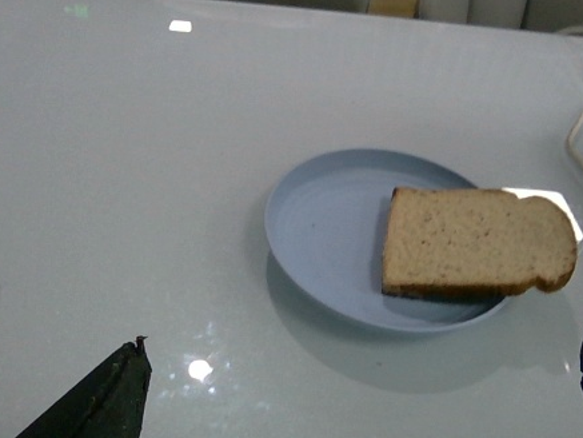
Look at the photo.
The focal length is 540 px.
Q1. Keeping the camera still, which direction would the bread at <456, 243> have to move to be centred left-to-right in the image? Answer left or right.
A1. left

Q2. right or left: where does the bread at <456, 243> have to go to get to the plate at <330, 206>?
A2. left

